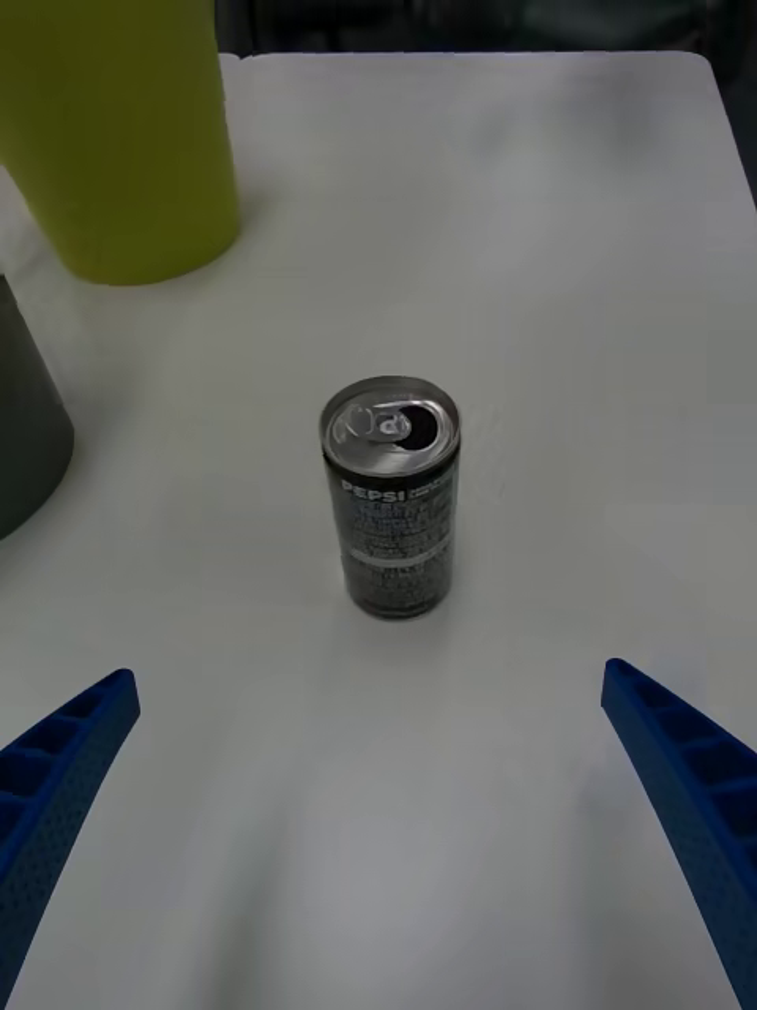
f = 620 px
| the can width across | 49 mm |
| the can z-depth | 216 mm |
